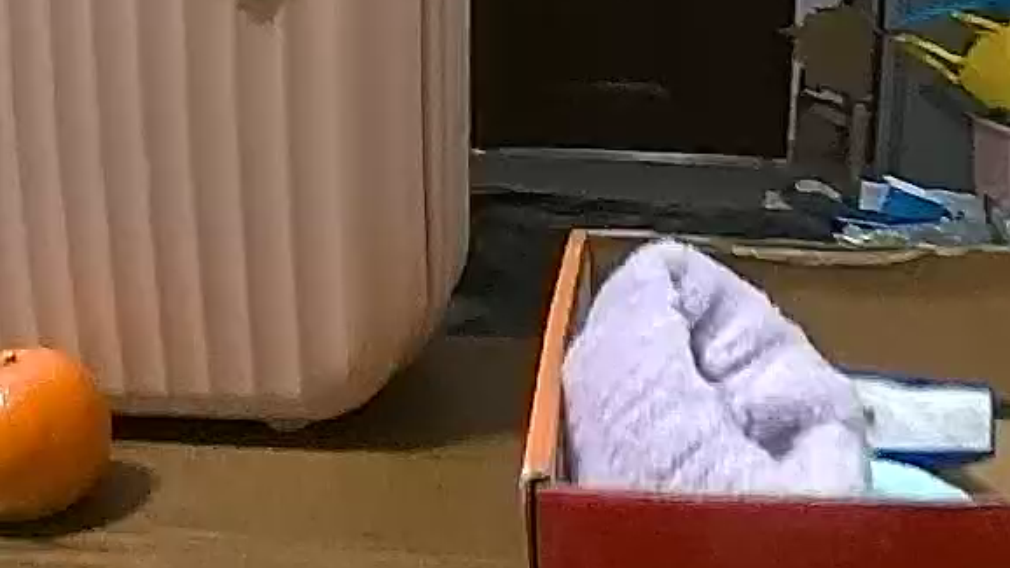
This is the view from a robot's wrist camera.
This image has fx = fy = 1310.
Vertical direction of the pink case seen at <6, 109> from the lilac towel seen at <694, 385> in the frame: up
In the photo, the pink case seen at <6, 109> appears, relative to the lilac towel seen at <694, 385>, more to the left.
